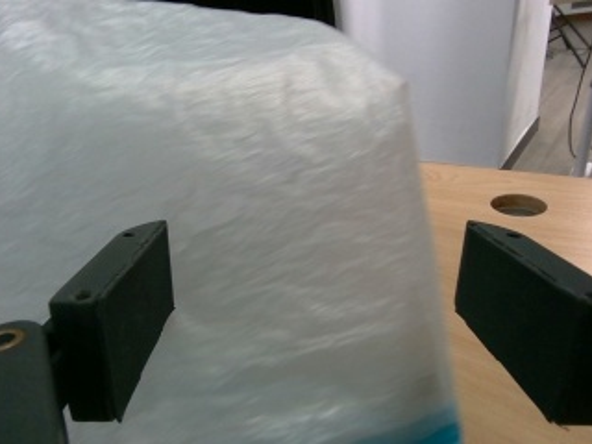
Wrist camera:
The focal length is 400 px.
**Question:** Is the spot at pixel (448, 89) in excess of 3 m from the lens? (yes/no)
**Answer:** no

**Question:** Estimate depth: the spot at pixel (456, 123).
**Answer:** 177.4 cm

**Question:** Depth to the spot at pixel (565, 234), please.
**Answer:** 35.7 cm

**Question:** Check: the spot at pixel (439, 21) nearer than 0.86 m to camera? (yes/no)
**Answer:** no

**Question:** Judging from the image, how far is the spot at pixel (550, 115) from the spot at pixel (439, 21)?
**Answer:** 124.6 cm

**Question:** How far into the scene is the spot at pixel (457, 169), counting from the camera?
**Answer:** 50.7 cm

